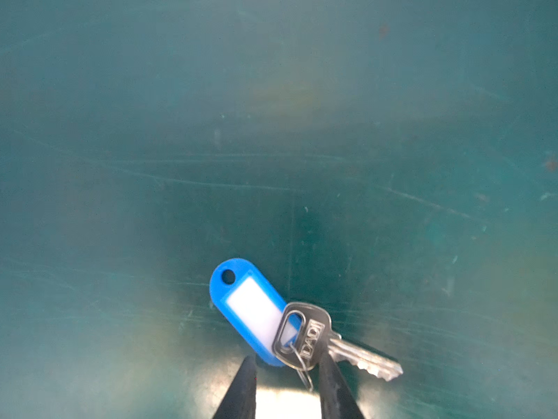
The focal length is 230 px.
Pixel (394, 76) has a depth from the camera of 96 mm.
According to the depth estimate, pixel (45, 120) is 112 mm from the camera.
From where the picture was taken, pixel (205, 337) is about 100 mm away.
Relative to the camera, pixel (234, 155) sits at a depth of 102 mm.
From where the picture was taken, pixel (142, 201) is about 106 mm away.
